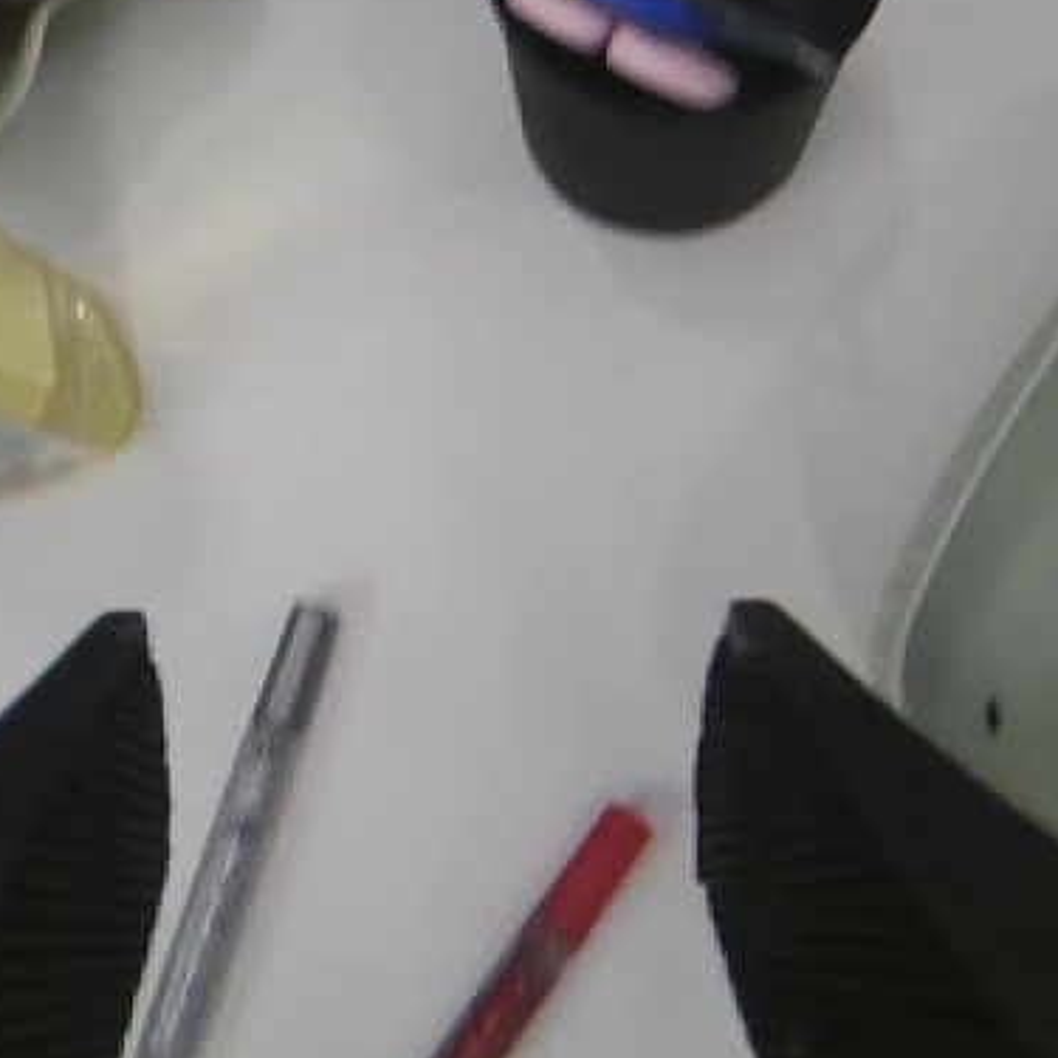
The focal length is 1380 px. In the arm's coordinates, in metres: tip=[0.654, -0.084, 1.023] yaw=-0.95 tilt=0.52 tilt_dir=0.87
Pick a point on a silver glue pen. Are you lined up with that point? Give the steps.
Silver glue pen: pixel (184, 1002)
Where the gripper would land: (539, 523)
Offset right in the image ≈ -0.087 m
Offset up in the image ≈ -0.115 m
Image right, in the arm's axes = (cos(yaw), sin(yaw)) = (cos(-0.95), sin(-0.95)) = (0.582, -0.813)
Image up, in the arm's axes = (-sin(yaw), cos(yaw)) = (0.813, 0.582)
Move = offset right * image right + offset up * image up = -0.087 * (0.582, -0.813) + (-0.115) * (0.813, 0.582) = (-0.144, 0.004) m
Target = tip + move = (0.654, -0.084) + (-0.144, 0.004) = (0.510, -0.080) m
Length of the move = sqrt((-0.144)^2 + 0.004^2) = 0.144 m
Lined up (within 0.02 m)? 0.144 >= 0.02, so no
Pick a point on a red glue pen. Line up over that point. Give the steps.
Red glue pen: pixel (574, 904)
Where the gripper would land: (539, 523)
Offset right in the image ≈ 0.008 m
Offset up in the image ≈ -0.089 m
Image right, in the arm's axes = (cos(yaw), sin(yaw)) = (cos(-0.95), sin(-0.95)) = (0.582, -0.813)
Image up, in the arm's axes = (-sin(yaw), cos(yaw)) = (0.813, 0.582)
Move = offset right * image right + offset up * image up = 0.008 * (0.582, -0.813) + (-0.089) * (0.813, 0.582) = (-0.068, -0.058) m
Target = tip + move = (0.654, -0.084) + (-0.068, -0.058) = (0.586, -0.142) m
Length of the move = sqrt((-0.068)^2 + (-0.058)^2) = 0.089 m
Lined up to begin with (within 0.02 m)? 0.089 >= 0.02, so no
